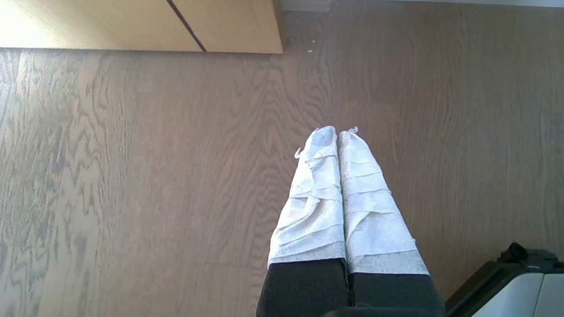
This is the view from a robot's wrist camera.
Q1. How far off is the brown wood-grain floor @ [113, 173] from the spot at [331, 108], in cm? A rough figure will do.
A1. roughly 45 centimetres

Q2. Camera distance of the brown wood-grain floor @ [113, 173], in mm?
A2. roughly 726 millimetres

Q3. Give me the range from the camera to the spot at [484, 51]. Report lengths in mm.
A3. roughly 705 millimetres

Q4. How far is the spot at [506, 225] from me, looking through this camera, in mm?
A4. roughly 650 millimetres

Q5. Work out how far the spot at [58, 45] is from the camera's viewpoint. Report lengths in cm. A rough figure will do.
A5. roughly 74 centimetres

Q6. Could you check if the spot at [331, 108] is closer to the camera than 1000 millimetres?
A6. yes

